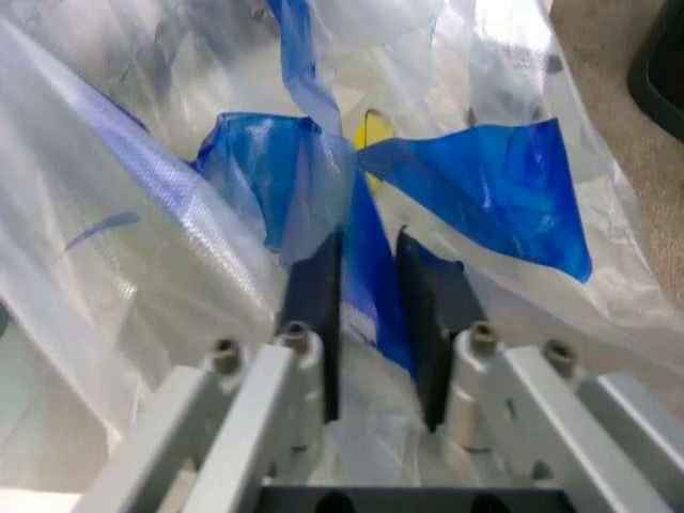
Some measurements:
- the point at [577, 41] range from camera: 70 cm
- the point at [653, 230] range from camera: 54 cm
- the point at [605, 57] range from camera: 67 cm
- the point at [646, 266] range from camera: 52 cm
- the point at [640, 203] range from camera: 56 cm
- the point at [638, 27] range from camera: 68 cm
